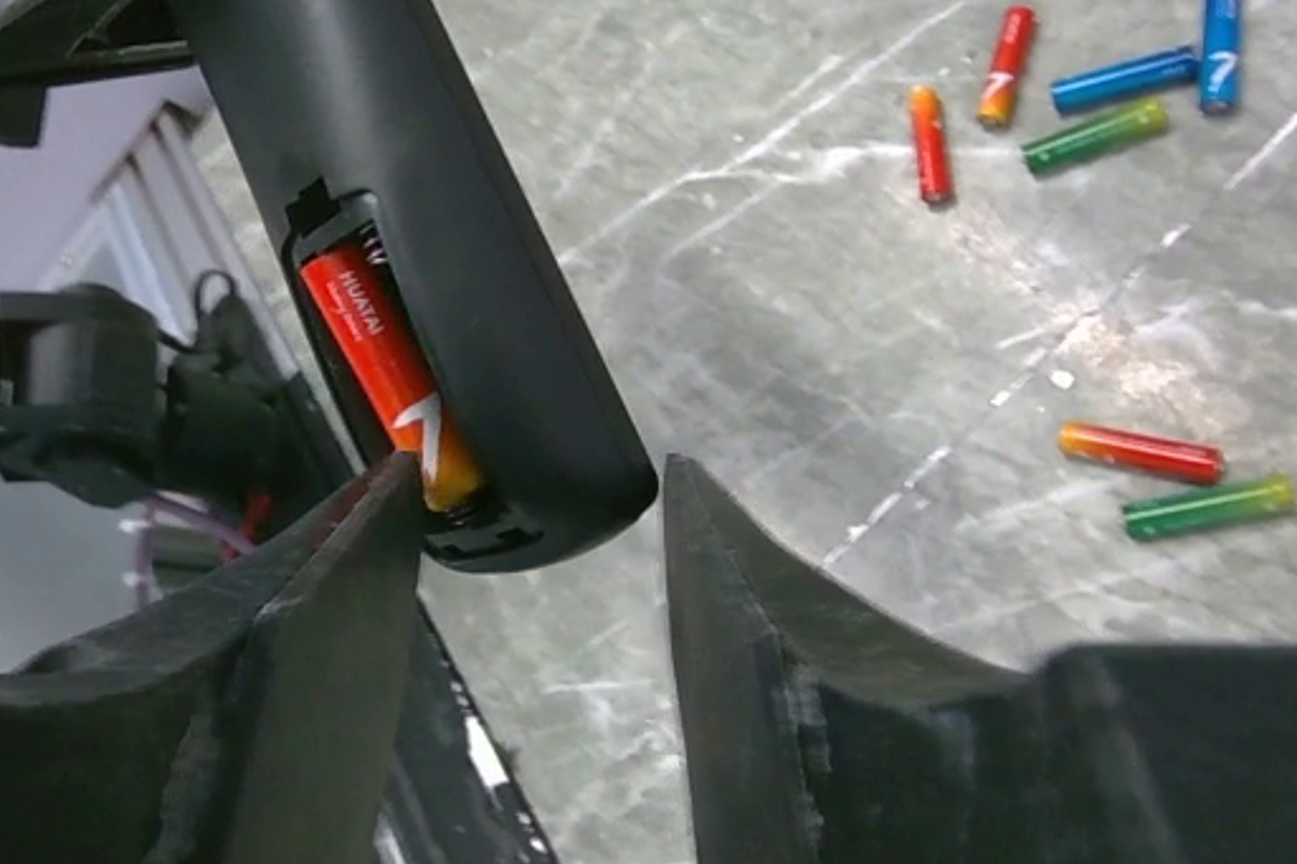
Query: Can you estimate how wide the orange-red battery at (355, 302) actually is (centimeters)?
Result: 1.0cm
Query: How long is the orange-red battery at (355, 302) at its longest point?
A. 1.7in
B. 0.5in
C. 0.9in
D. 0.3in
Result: A
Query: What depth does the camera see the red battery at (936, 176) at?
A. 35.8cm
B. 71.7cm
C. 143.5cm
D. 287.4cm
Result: A
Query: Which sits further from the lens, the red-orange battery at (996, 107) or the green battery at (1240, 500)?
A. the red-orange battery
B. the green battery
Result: A
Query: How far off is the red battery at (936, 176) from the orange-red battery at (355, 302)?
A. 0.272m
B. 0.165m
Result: A
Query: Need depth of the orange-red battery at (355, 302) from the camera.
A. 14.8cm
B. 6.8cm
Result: A
